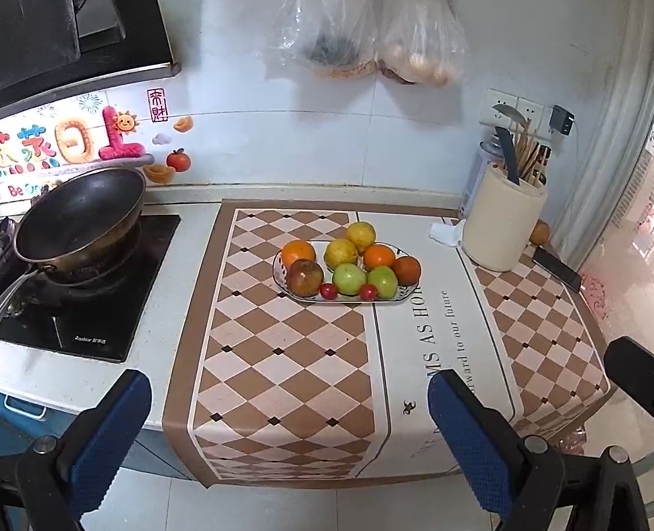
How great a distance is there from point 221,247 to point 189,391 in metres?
0.328

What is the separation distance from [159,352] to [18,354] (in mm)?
319

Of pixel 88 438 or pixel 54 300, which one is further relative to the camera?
pixel 54 300

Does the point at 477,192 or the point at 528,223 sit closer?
the point at 528,223

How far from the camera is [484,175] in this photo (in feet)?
2.178

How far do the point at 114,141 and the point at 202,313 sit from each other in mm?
497

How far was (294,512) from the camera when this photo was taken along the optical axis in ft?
3.101

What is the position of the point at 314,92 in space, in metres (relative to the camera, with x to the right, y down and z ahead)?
(-0.019, -0.366, 0.658)

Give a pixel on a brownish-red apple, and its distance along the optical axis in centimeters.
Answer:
[305, 277], 57.5 centimeters

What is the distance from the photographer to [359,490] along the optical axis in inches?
40.37

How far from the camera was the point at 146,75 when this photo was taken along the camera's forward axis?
1.654ft

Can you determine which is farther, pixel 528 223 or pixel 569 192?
pixel 569 192

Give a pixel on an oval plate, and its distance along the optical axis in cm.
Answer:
[397,296], 62.3 cm

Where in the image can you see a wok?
[82,220]

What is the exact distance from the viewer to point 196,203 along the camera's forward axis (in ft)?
2.655

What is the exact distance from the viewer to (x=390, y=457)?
1.712ft

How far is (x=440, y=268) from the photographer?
711 millimetres

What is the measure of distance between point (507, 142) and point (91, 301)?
88.6 cm

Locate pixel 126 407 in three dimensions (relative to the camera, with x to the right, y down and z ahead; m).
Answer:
(-0.060, 0.044, 0.085)

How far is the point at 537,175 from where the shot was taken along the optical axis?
62.7 cm

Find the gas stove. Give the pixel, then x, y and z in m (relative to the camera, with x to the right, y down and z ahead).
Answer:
(63,295), at (-0.542, 0.062, 0.552)
